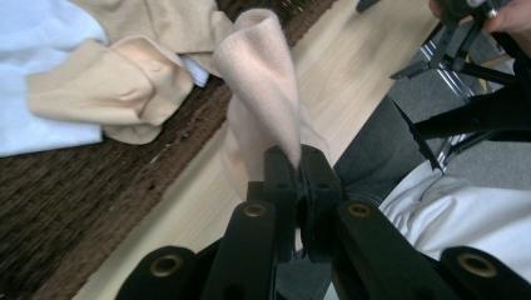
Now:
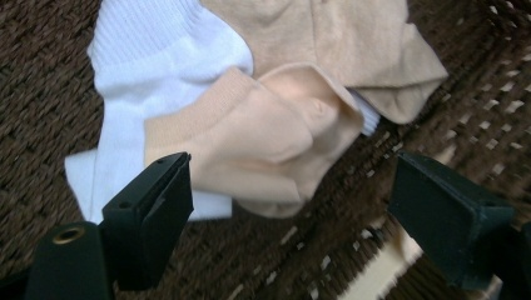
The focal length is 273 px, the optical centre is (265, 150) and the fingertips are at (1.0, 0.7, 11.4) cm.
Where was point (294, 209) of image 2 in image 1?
[151, 136]
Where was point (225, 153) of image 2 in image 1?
[86, 94]
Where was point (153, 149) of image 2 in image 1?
[34, 94]
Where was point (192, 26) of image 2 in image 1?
[57, 11]
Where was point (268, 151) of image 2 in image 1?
[118, 93]
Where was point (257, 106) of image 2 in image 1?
[108, 64]
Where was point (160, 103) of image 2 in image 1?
[39, 64]
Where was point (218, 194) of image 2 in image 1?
[85, 122]
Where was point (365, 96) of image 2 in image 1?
[194, 59]
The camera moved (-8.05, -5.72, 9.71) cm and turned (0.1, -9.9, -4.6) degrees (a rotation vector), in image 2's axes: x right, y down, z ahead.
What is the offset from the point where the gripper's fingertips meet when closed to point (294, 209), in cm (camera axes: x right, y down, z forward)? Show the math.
Match in image 1: (151, 136)
Lens distortion: small
Corrected for the turn = (151, 136) rotated by (-0.1, 9.9, 4.6) degrees = (204, 130)
Shift in x = 204 - 294 = -90 px
Pixels from centre = 204 - 265 = -61 px
Depth = (focal length × move right - pixels from centre × move ahead) / shift = (273 × (-8.05) - (-61) × 9.71) / (-90) = (-2197.65 - (-592.31)) / (-90) = -1605.34 / (-90) = 17.8 cm
Right of the camera = (x - centre x) × depth / focal length = (294 - 265) × 17.8 / 273 = 1.9 cm
Down from the camera = (y - centre y) × depth / focal length = (209 - 150) × 17.8 / 273 = 3.8 cm
From the fingertips = (right, down, depth) - fingertips = (1.9, 3.8, 17.8) - (1.0, 0.7, 11.4) = (0.9, 3.1, 6.4) cm
Between the fingers? no
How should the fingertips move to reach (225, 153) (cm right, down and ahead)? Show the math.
Match in image 1: (86, 94)
Lens distortion: small
Corrected for the turn = (86, 94) rotated by (-0.1, 9.9, 4.6) degrees = (152, 88)
Shift in x = 152 - 225 = -73 px
Pixels from centre = 152 - 265 = -113 px
Depth = (focal length × move right - pixels from centre × move ahead) / shift = (273 × (-8.05) - (-113) × 9.71) / (-73) = (-2197.65 - (-1097.23)) / (-73) = -1100.42 / (-73) = 15.1 cm
Right of the camera = (x - centre x) × depth / focal length = (225 - 265) × 15.1 / 273 = -2.2 cm
Down from the camera = (y - centre y) × depth / focal length = (153 - 150) × 15.1 / 273 = 0.2 cm
From the fingertips = (right, down, depth) - fingertips = (-2.2, 0.2, 15.1) - (1.0, 0.7, 11.4) = (-3.2, -0.5, 3.7) cm
Between the fingers? no
